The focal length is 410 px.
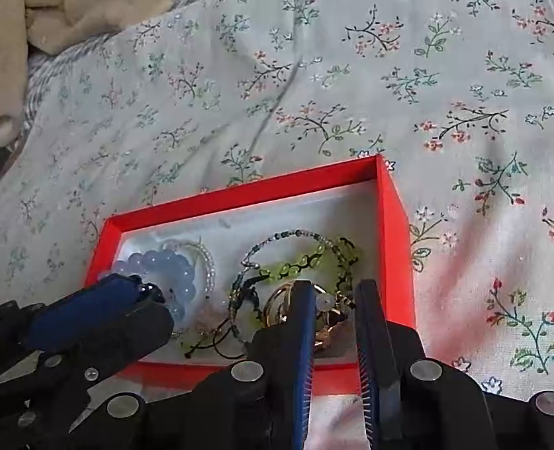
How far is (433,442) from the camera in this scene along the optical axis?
6.6 cm

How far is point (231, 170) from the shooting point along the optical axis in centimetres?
29.5

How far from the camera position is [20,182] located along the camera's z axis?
20.06 inches

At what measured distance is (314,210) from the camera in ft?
0.629

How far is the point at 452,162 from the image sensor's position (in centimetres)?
21.8

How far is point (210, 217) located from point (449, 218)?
130 millimetres

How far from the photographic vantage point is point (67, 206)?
0.392 meters

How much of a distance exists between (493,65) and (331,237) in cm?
20.3

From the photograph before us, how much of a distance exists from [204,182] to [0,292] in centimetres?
28.6

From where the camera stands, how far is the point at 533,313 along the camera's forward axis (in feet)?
0.511

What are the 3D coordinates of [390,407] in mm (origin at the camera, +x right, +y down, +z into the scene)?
(21, 37, 74)

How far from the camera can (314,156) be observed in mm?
266

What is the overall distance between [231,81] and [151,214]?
21.7 centimetres

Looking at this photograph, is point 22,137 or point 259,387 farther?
point 22,137

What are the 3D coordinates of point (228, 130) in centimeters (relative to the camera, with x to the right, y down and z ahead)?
(-4.2, -7.8, 33.5)

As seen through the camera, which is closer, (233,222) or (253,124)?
(233,222)

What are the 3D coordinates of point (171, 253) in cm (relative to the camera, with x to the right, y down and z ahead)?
(-6.0, 1.6, 22.8)

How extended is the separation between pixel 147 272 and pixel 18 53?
0.876 meters

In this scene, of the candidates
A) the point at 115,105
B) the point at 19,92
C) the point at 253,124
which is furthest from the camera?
the point at 19,92

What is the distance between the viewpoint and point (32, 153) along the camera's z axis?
574mm

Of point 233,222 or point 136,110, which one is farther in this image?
point 136,110

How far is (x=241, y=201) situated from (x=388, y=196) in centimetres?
7.8

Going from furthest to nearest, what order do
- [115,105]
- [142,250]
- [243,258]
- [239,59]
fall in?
1. [115,105]
2. [239,59]
3. [142,250]
4. [243,258]
